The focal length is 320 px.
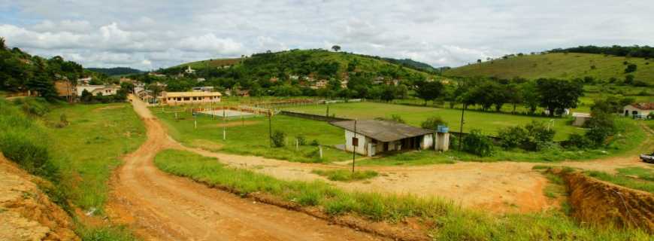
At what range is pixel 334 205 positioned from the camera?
26.1 ft

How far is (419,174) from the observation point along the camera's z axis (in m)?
16.1

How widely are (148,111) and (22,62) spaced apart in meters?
26.3

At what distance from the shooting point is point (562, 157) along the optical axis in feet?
74.0

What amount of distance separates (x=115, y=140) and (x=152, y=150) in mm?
5415

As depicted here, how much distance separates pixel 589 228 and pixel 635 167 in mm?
16229

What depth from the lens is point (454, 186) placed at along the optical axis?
13.7 metres

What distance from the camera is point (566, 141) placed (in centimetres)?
2653

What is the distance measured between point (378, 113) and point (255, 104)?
24.6 m

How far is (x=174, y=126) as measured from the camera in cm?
3641

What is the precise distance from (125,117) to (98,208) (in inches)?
1554

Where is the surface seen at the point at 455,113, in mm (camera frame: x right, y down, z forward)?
(22057, -1222, 55531)

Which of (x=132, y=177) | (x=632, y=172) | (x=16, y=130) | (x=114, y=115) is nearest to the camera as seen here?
(x=16, y=130)

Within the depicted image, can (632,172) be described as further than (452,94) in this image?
No

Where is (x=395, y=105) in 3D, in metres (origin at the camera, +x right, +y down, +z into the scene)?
(14.94, -3.35, 70.50)

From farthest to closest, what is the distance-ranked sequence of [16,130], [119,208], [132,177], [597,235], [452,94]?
[452,94]
[132,177]
[16,130]
[119,208]
[597,235]

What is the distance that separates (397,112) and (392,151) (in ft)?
109

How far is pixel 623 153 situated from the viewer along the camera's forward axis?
2431 centimetres

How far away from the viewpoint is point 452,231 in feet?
21.6

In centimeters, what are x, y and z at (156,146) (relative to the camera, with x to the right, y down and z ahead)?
(-1247, 190, 2377)

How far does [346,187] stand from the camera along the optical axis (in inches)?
480

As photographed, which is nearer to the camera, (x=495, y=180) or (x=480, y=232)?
(x=480, y=232)

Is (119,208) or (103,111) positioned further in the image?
(103,111)
